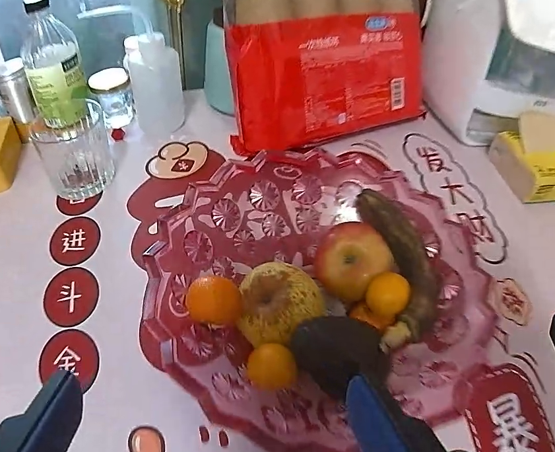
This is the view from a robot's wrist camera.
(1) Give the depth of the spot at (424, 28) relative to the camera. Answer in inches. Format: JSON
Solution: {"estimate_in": 21.8}
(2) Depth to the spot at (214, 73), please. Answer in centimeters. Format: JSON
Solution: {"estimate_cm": 49.5}
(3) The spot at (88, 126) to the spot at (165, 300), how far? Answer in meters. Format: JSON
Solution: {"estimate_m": 0.233}
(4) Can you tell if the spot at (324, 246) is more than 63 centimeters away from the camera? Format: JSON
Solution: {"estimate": false}
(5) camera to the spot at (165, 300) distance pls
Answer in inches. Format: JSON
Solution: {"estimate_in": 10.7}
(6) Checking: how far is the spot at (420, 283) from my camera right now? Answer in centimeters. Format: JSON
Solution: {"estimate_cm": 30.6}
